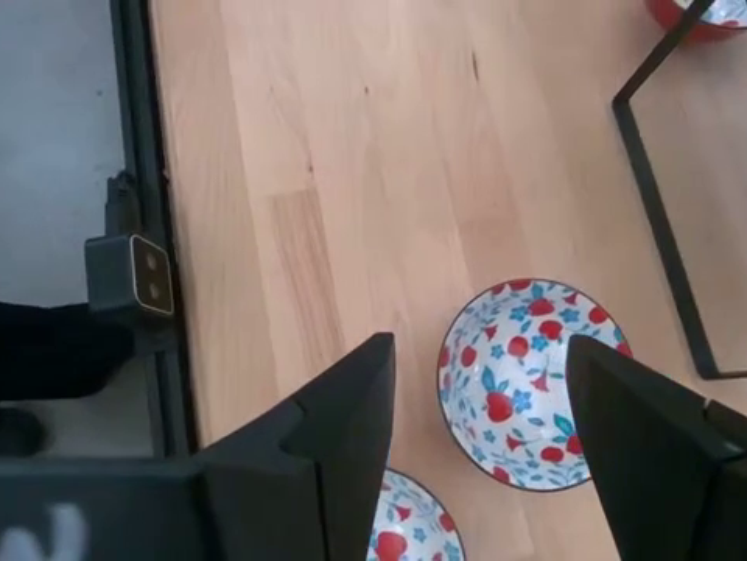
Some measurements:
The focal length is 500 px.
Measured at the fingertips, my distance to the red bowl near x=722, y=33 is 0.41 m.
